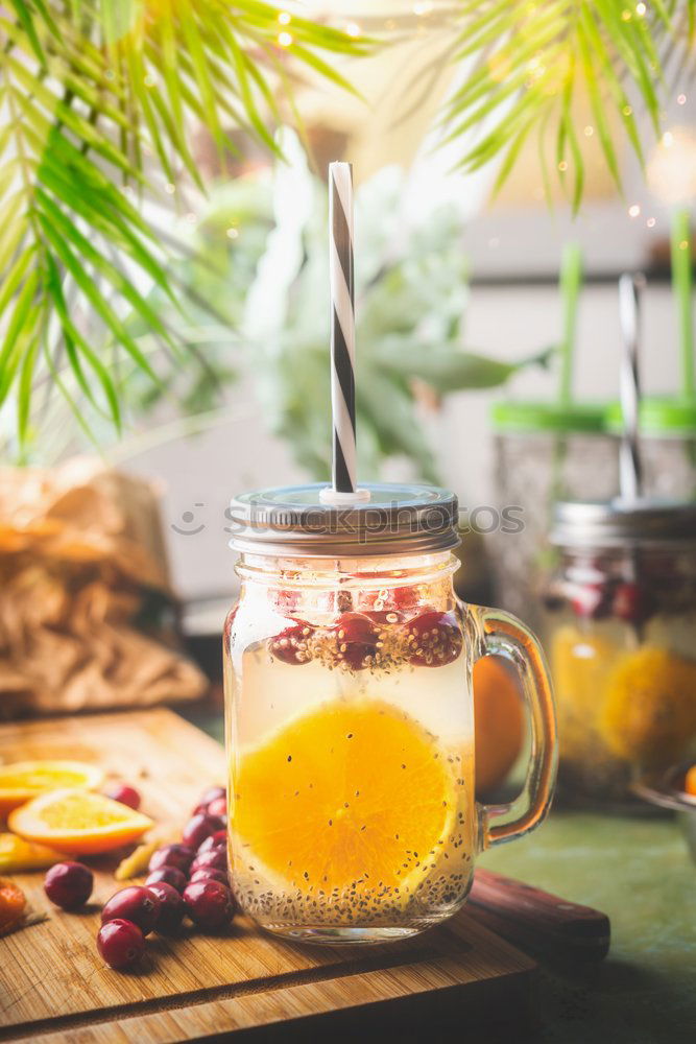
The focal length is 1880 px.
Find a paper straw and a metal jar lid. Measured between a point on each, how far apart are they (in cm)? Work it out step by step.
Paper straw: at (341, 326), depth ≈ 58.2 cm
Metal jar lid: at (344, 523), depth ≈ 56.1 cm
Offset in the image plane ≈ 6.1 cm
Depth offset = 58.2 − 56.1 = 2.1 cm
Distance = √(offset in the image plane² + depth offset²) = √(6.1² + 2.1²) = 6.5 cm
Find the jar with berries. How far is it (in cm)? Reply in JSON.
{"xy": [361, 713], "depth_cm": 56.9}
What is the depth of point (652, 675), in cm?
74.1
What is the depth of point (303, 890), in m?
0.576
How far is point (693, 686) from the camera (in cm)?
74.1
